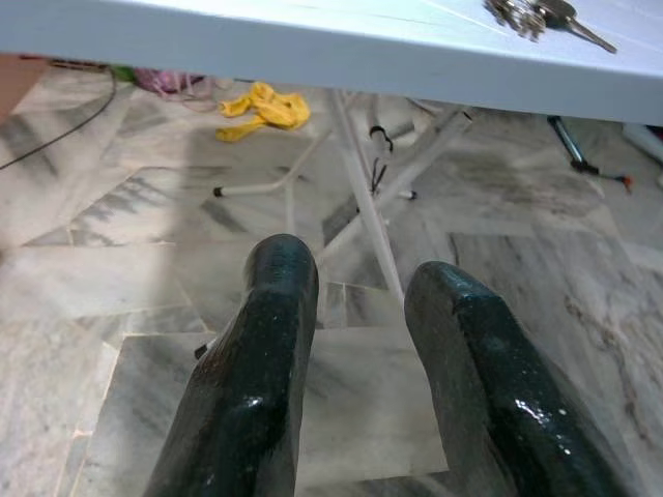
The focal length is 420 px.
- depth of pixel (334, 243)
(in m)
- 0.763 m
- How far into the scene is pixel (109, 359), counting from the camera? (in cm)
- 81.3 cm
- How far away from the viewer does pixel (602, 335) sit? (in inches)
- 42.1 in
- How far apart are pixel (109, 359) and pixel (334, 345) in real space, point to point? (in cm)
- 44.7 cm
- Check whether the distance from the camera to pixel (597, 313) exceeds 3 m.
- no
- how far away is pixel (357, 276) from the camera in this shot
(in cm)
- 103.6 cm
